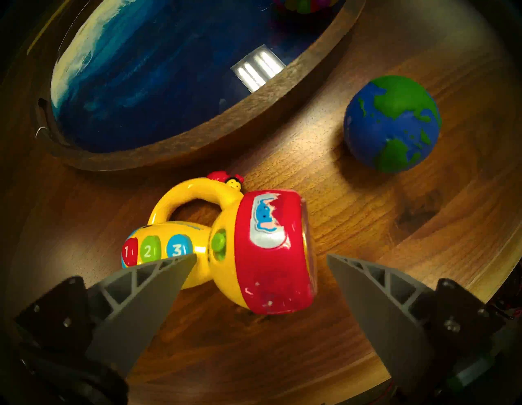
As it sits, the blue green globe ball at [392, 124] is 64 mm tall.
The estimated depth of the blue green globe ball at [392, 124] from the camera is 101 mm.
